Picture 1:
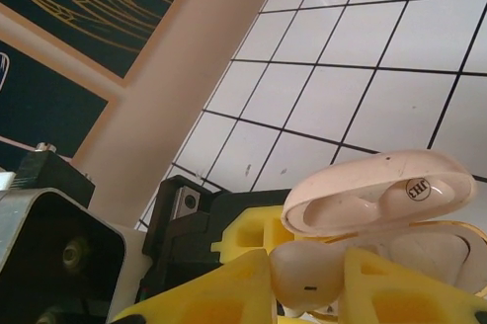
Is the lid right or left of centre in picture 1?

right

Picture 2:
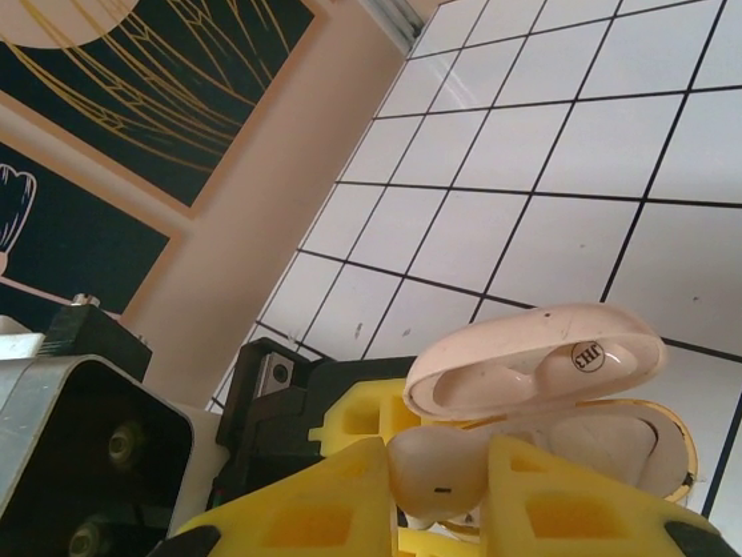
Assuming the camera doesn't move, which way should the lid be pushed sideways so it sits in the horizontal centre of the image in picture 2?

left

